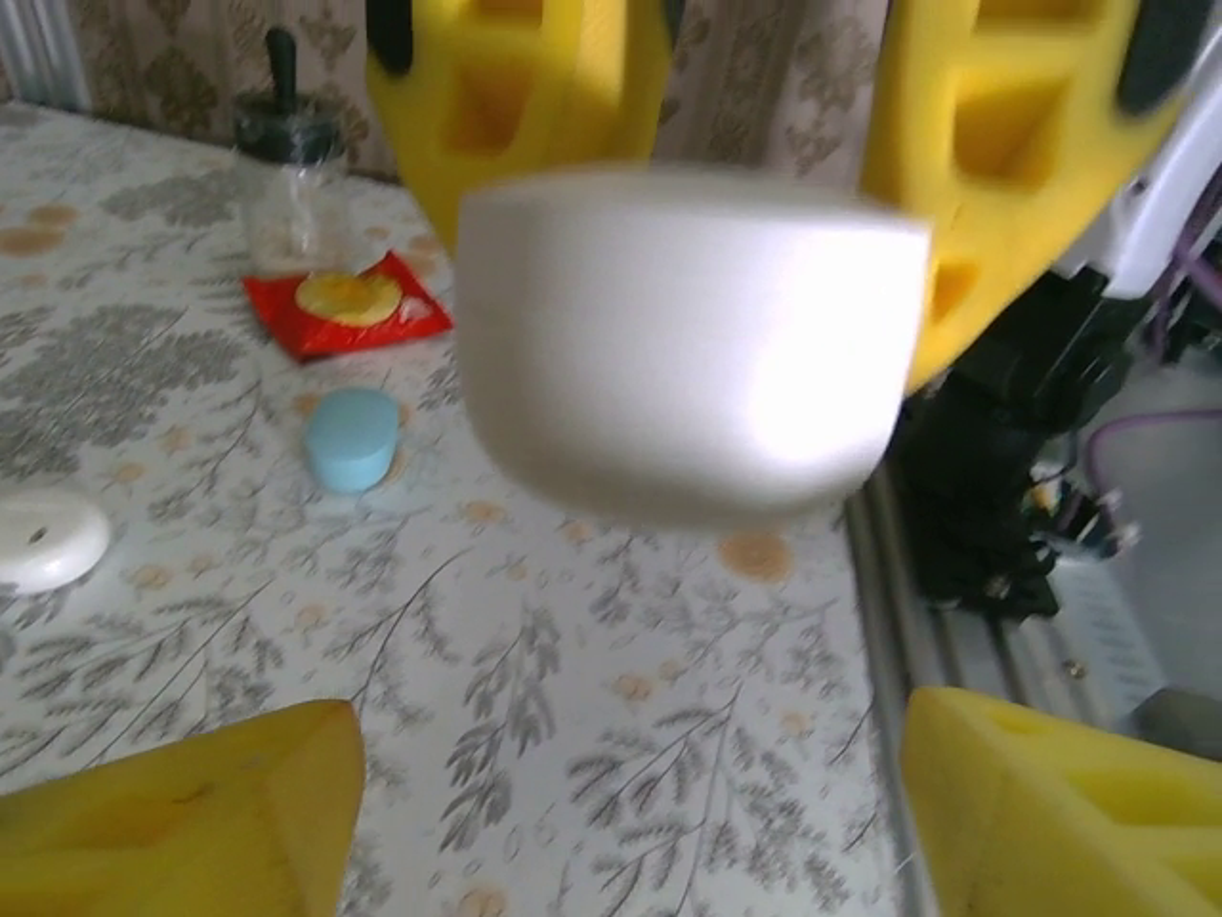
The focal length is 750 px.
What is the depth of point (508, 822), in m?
0.26
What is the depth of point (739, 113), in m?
0.62
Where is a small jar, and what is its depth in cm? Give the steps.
Pixel: (291, 144)
Endpoints: (286, 107), (297, 273)
Apparent span = √((297 − 286)² + (273 − 107)²) = 166 px
Actual span ≈ 9.8 cm
Depth = focal length × actual span ÷ apparent span = 750 × 9.8 ÷ 166 = 44.3 cm
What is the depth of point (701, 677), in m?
0.31
